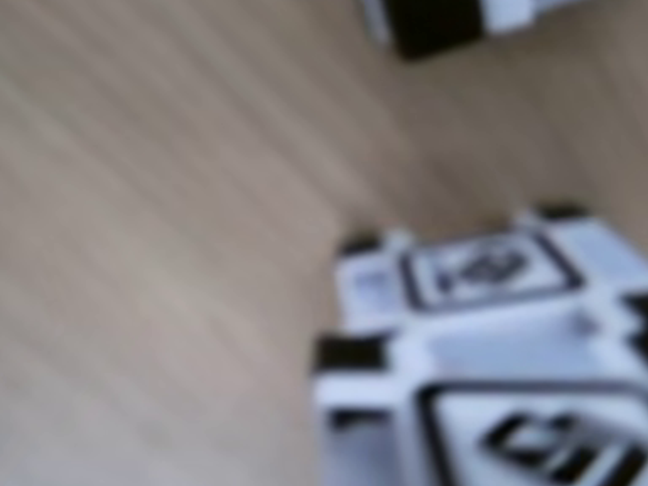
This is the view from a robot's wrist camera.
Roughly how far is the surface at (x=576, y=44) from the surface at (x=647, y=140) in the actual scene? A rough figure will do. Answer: Approximately 0.03m.
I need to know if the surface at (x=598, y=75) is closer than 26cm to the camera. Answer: Yes.
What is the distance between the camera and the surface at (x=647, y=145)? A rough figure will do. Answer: Approximately 0.11m.
